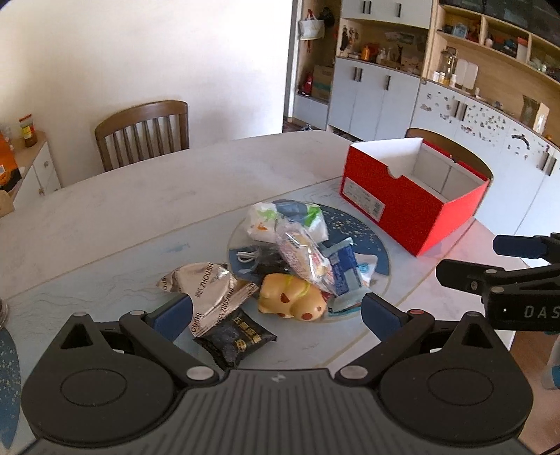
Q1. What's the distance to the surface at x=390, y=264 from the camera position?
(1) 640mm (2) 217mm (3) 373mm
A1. 3

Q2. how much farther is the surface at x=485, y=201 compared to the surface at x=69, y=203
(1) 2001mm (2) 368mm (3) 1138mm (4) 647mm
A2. 3

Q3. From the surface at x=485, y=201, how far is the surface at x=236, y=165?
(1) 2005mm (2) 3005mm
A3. 1

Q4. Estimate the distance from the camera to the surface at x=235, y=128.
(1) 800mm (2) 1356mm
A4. 2

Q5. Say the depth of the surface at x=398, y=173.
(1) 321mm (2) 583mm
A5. 2

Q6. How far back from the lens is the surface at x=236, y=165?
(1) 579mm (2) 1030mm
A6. 1

